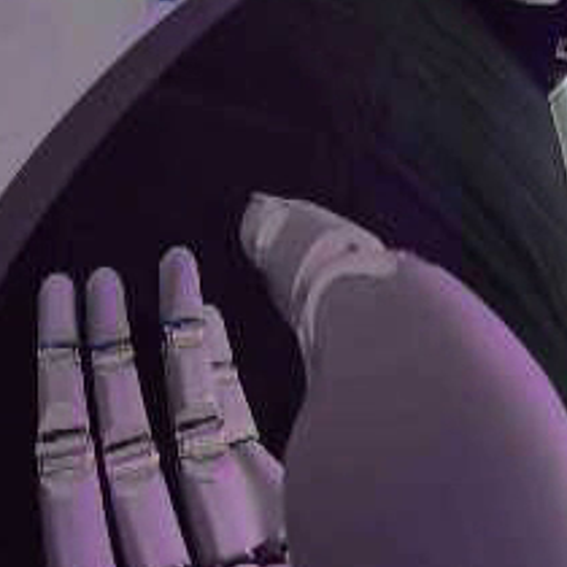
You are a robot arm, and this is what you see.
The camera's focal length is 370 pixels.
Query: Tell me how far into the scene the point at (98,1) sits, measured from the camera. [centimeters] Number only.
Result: 20.6
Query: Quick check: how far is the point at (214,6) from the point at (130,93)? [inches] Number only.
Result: 6.5
